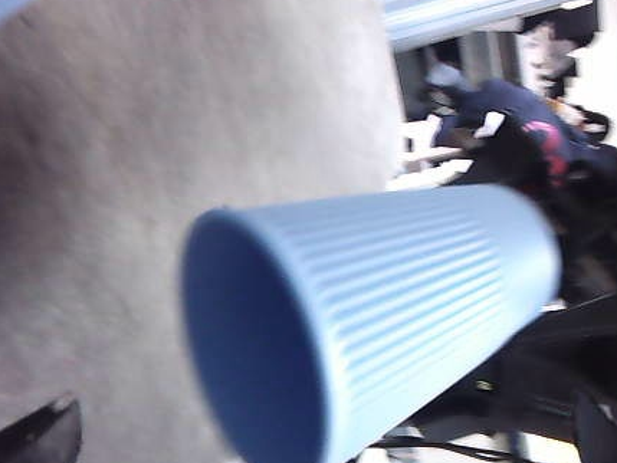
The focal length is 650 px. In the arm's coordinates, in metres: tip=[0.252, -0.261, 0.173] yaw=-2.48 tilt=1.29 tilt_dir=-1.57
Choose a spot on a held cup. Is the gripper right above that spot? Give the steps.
Held cup: at (360, 327)
Spot straight below the gripper: left of the picture
Error right in the picture ≈ 0.011 m
Error up in the picture ≈ 0.021 m
Picture right, in the arm's axes = (cos(yaw), sin(yaw)) = (cos(-2.48), sin(-2.48)) = (-0.789, -0.614)
Picture up, in the arm's axes = (-sin(yaw), cos(yaw)) = (0.614, -0.789)
Move = error right · picture right + error up · picture up = 0.011 · (-0.789, -0.614) + 0.021 · (0.614, -0.789) = (0.004, -0.023) m
Target = tip + move = (0.252, -0.261) + (0.004, -0.023) = (0.256, -0.284) m
Distance to move = √(0.004² + (-0.023)²) = 0.023 m
Lined up (within 0.02 m)? 0.023 ≥ 0.02, so no
